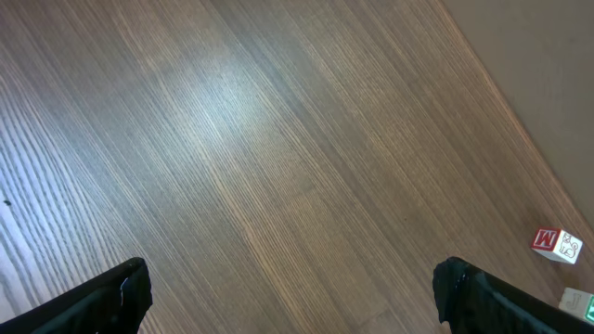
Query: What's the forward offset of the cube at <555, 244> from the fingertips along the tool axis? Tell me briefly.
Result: 203 mm along the approach axis.
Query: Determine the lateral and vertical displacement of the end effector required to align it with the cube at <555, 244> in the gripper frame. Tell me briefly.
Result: Shift 300 mm to the right and 161 mm down.
